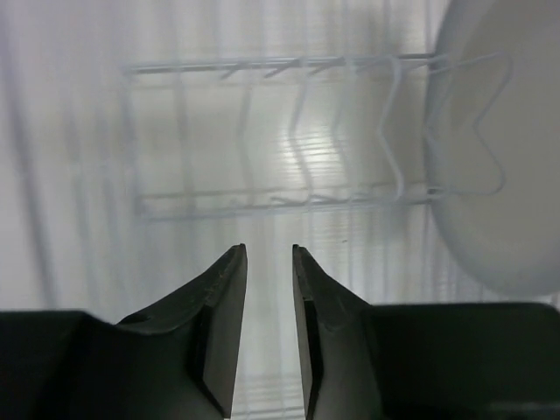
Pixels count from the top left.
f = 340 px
distance from fingertips to the dish rack @ (178,130) (millimetres)? Answer in JSON.
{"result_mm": 160}
How far do I shift left or right to line up with the plain white plate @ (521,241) (millimetres)? Answer in JSON. Positive means left.
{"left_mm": -117}
How much reach is still needed along the approach axis to get level with the plain white plate (millimetres)? Answer in JSON.
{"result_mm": 7}
